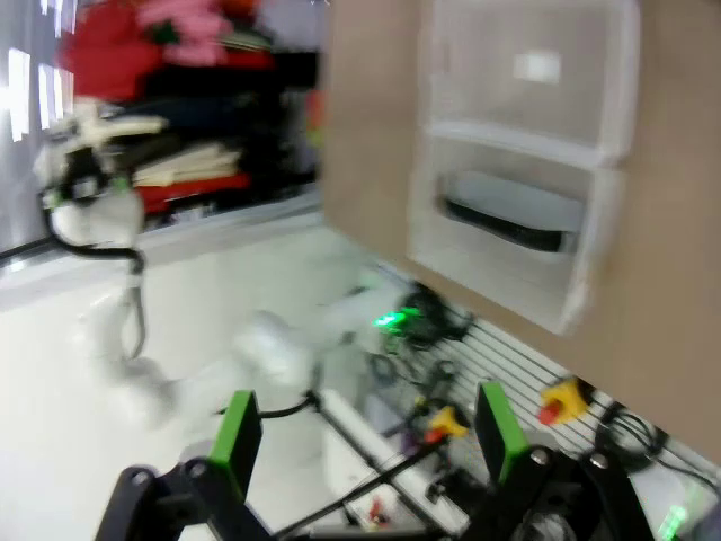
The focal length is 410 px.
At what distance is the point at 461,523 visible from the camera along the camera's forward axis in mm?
923

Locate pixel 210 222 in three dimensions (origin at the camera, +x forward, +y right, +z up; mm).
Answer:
(2172, -870, 315)

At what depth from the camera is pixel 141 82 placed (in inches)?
52.61

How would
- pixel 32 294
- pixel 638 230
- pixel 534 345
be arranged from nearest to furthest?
pixel 638 230
pixel 534 345
pixel 32 294

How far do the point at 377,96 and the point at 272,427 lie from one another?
210.1 cm

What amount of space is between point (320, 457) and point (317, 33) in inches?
109.75

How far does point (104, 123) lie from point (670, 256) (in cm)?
181.1

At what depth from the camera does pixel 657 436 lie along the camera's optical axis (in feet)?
1.73

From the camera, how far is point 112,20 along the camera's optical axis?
1.14 metres

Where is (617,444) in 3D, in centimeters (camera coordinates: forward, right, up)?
(59.9, 45.9, -30.1)

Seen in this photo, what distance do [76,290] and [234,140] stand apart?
99.8cm

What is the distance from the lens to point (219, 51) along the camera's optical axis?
4.703 ft

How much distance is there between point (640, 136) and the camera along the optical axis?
377 millimetres

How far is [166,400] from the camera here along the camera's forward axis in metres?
0.76

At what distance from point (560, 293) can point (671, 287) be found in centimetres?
16.3

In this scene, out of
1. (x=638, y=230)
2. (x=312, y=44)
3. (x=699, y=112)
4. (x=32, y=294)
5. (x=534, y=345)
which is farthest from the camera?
(x=312, y=44)

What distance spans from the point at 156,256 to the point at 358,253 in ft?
3.62

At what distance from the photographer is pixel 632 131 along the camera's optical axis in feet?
1.26

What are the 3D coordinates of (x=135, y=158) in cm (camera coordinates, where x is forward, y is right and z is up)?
(147.1, -95.7, 50.3)

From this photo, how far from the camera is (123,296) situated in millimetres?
709

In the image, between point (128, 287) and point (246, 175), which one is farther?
point (246, 175)

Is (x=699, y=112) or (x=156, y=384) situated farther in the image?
(x=156, y=384)

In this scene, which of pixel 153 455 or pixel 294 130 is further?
pixel 294 130
